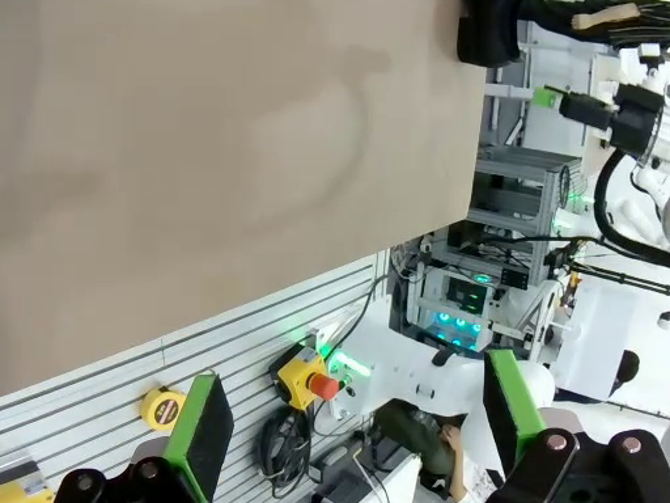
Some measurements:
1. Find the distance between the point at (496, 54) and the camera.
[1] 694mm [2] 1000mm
[1] 694mm
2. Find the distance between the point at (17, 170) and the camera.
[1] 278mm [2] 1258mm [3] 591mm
[1] 278mm
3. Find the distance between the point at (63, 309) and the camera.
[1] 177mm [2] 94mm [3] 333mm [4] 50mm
[3] 333mm
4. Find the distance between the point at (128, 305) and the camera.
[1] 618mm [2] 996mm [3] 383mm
[3] 383mm
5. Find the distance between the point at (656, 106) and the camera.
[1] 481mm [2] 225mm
[1] 481mm
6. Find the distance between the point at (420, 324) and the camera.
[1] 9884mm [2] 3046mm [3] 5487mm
[2] 3046mm
